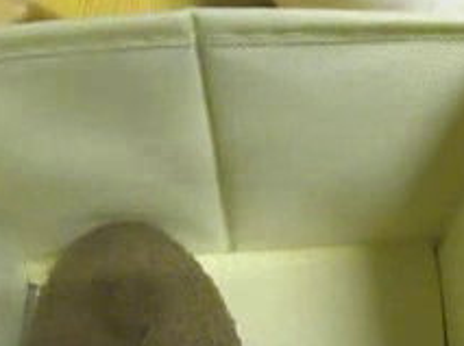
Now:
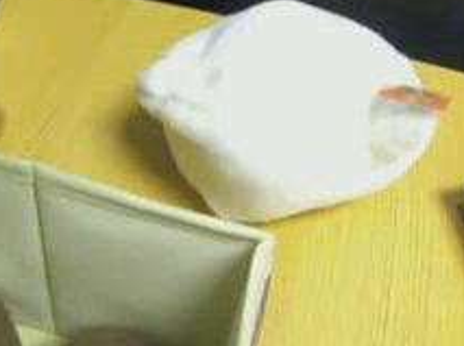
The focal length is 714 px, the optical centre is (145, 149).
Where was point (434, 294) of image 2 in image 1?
out of view
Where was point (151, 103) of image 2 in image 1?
out of view
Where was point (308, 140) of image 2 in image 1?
out of view
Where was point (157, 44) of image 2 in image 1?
out of view
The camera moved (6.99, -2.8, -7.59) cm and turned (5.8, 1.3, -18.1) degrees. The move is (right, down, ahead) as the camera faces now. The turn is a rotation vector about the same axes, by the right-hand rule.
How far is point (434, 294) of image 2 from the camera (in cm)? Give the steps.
Match in image 1: out of view, so can't triangulate
Estimated depth ≈ 42.3 cm
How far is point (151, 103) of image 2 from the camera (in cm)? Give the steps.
Match in image 1: out of view, so can't triangulate
Estimated depth ≈ 42.8 cm
